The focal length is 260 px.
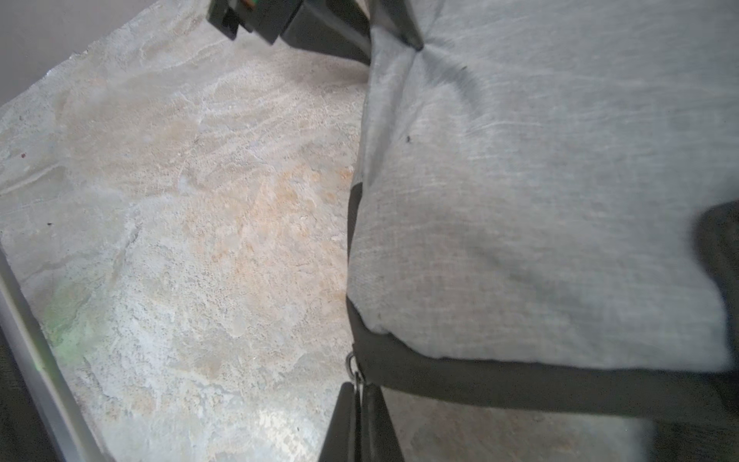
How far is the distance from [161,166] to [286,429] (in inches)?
7.62

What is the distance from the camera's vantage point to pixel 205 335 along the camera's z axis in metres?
0.141

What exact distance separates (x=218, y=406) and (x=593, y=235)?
173 millimetres

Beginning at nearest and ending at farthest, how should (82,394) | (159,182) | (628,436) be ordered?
(628,436) < (82,394) < (159,182)

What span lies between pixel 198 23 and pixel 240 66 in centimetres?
10.3

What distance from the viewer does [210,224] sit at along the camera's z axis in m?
0.169

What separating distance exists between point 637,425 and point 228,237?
0.680 ft

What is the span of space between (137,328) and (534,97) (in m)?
0.230

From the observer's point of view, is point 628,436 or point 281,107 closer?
point 628,436

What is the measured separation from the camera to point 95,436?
5.06 inches

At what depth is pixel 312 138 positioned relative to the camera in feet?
0.611

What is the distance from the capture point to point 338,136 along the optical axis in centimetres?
18.4

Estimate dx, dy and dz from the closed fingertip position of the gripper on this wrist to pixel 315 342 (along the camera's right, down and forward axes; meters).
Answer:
(-0.025, 0.000, 0.037)

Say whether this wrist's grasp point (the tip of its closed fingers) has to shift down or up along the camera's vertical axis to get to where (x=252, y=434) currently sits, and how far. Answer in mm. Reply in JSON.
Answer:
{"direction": "down", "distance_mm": 35}

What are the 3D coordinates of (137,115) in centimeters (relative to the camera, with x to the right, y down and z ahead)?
(-19.7, -9.9, 22.6)

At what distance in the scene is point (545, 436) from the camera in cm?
9.9

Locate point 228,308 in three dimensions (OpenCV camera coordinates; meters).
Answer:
(-0.075, 0.038, 0.146)

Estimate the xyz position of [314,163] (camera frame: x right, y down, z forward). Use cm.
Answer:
(-3.3, -4.6, 17.7)

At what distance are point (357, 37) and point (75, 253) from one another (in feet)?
0.749

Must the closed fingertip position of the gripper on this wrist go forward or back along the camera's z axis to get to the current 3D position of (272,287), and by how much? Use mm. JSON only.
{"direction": "forward", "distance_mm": 52}

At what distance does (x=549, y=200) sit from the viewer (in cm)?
9.3

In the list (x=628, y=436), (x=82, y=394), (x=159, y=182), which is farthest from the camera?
(x=159, y=182)

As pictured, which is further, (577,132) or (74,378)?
(74,378)

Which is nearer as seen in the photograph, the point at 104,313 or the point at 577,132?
the point at 577,132

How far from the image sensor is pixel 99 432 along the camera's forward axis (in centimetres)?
12.9

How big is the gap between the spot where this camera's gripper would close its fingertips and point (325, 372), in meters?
0.037

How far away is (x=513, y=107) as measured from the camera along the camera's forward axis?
110 mm
